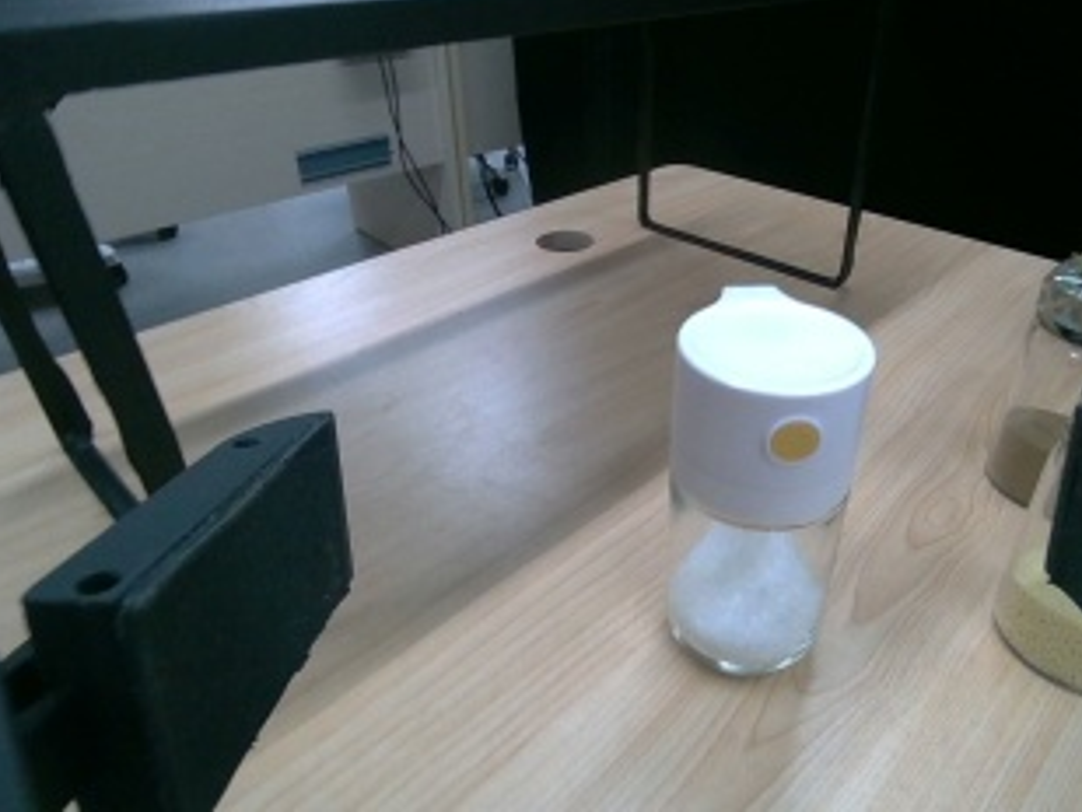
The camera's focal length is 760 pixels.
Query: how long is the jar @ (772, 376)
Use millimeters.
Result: 146 millimeters.
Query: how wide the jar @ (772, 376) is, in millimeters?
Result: 60 millimeters.
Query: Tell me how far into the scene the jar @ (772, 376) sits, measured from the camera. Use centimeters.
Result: 23.4 centimeters.
